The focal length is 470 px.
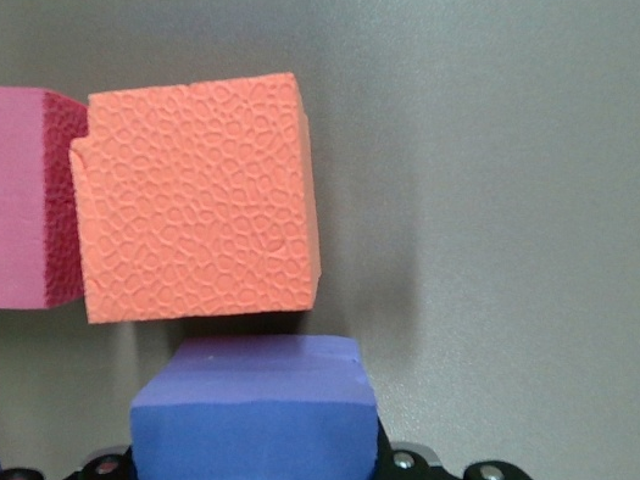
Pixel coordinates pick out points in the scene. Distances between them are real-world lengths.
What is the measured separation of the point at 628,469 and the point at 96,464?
0.19m

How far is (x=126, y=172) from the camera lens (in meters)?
0.12

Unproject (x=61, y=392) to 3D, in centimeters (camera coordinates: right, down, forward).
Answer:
(-10.4, 6.1, 18.3)

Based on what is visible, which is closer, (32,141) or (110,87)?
(32,141)

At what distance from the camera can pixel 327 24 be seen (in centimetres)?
17.4

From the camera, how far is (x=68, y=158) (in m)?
0.13

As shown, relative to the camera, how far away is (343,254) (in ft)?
0.58

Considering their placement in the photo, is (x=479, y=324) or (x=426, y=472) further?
(x=479, y=324)

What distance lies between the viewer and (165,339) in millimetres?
181

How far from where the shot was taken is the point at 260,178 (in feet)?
0.38

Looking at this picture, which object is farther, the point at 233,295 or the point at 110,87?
the point at 110,87

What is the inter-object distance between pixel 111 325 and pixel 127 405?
0.03 metres

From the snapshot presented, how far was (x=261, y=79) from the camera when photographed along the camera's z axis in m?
0.11

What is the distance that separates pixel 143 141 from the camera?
115mm

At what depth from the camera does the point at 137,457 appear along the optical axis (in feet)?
0.34

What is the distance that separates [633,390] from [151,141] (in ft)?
0.62

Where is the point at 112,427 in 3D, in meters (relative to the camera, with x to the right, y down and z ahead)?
(-0.083, 0.075, 0.183)

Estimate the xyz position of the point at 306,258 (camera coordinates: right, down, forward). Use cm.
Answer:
(-0.3, 0.5, 11.6)

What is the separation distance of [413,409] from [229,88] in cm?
13.5

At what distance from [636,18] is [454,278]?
11.3cm

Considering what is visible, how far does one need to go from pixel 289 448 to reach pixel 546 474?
0.13m
